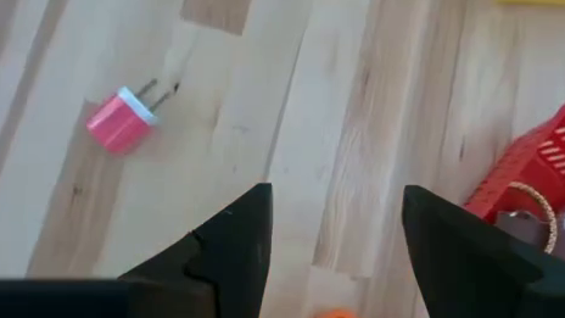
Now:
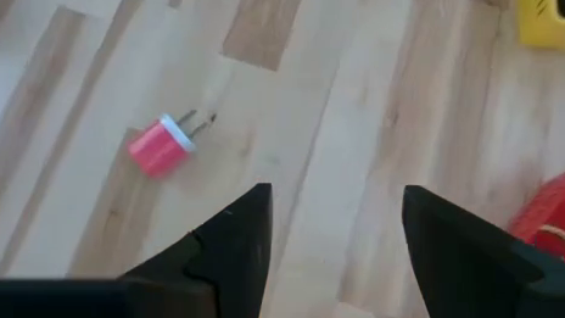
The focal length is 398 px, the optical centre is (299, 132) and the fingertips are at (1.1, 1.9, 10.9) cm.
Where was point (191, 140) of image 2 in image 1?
[153, 112]
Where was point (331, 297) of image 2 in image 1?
[306, 263]
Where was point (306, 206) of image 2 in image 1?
[277, 175]
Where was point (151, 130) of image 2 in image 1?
[110, 104]
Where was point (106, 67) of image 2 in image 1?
[54, 36]
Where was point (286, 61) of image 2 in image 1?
[251, 24]
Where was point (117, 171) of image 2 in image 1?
[77, 147]
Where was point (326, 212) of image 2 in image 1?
[299, 179]
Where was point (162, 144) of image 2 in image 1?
[122, 119]
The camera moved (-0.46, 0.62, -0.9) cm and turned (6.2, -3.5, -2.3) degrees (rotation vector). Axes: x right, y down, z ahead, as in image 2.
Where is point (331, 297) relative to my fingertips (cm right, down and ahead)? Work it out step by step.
Same point in image 1: (306, 263)
Lens distortion: small, but the shift is too small to rely on once the turn is undone
Depth ≈ 27.0 cm
Right of the camera = (x − centre x) × depth ÷ focal length = (331 − 299) × 27.0 ÷ 398 = 2.2 cm
Down from the camera = (y − centre y) × depth ÷ focal length = (297 − 132) × 27.0 ÷ 398 = 11.2 cm
Offset = (right, down, depth) − fingertips = (2.2, 11.2, 27.0) − (1.1, 1.9, 10.9) = (1.1, 9.3, 16.1) cm
Would closing now pinch that exact spot? no
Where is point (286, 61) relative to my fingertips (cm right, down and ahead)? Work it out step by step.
Same point in image 1: (251, 24)
Lens distortion: small
Corrected for the turn = (251, 24) rotated by (-6.2, 3.5, 2.3) degrees = (280, 68)
Shift in y = 68 − 61 = 7 px, too small to triangulate
Depth ≈ 30.9 cm
Right of the camera = (x − centre x) × depth ÷ focal length = (286 − 299) × 30.9 ÷ 398 = -1.0 cm
Down from the camera = (y − centre y) × depth ÷ focal length = (61 − 132) × 30.9 ÷ 398 = -5.5 cm
Offset = (right, down, depth) − fingertips = (-1.0, -5.5, 30.9) − (1.1, 1.9, 10.9) = (-2.1, -7.4, 20.0) cm
Would closing now pinch that exact spot? no
